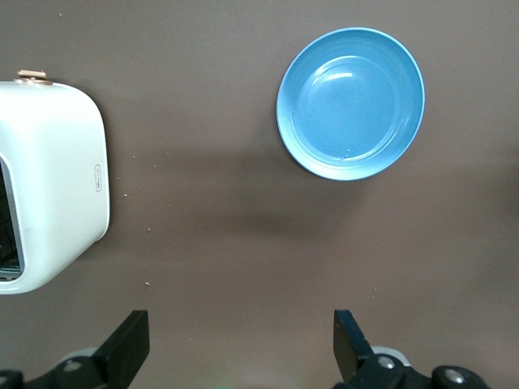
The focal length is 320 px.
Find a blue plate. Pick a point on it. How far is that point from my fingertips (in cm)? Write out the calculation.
Where the fingertips would meet: at (242, 316), depth ≈ 16.4 cm
Blue plate: at (352, 95), depth ≈ 43.1 cm
Ahead = object depth - fingertip depth = 43.1 - 16.4 = 26.7 cm
Right of the fingertips ≈ 13.4 cm
Down from the fingertips ≈ -20.4 cm
Distance = sqrt(ahead^2 + right^2 + down^2) = sqrt(26.7^2 + 13.4^2 + (-20.4)^2) = 36.2 cm
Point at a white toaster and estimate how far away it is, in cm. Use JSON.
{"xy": [54, 202], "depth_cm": 33.6}
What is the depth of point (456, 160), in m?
0.469
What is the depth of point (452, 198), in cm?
48.8
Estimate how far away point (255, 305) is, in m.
0.546
